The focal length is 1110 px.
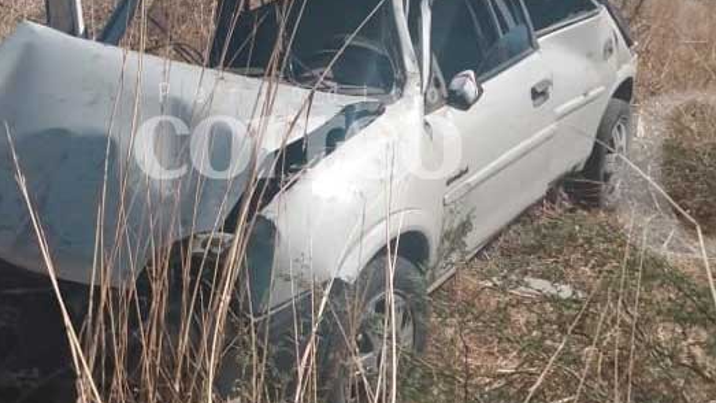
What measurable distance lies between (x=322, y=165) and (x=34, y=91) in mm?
1108

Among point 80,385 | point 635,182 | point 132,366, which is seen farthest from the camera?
point 635,182

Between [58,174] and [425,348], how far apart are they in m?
1.24

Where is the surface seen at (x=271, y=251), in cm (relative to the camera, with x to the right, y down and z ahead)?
(-24, 14, 308)

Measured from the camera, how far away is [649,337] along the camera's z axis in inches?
117

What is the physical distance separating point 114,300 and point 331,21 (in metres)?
1.56

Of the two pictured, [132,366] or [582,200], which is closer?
[132,366]

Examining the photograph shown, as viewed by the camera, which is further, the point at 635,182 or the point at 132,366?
the point at 635,182

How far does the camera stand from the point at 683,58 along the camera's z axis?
8582 mm

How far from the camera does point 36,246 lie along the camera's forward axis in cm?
334

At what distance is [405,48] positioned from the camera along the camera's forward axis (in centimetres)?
388

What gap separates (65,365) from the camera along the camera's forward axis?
11.3 feet

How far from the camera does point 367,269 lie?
132 inches

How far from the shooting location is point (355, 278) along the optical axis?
3168 millimetres

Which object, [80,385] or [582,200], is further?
[582,200]

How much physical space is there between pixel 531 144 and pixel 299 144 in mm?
1514

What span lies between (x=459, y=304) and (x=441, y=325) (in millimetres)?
87

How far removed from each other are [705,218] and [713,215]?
0.08 metres

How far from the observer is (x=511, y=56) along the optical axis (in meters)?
4.28

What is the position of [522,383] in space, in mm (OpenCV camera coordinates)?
(435, 481, 3018)

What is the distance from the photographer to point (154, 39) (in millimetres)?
4510

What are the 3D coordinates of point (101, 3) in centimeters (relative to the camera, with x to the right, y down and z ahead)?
(-172, -133, 732)

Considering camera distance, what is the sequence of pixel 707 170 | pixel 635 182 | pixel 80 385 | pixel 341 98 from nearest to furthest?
pixel 80 385, pixel 341 98, pixel 707 170, pixel 635 182
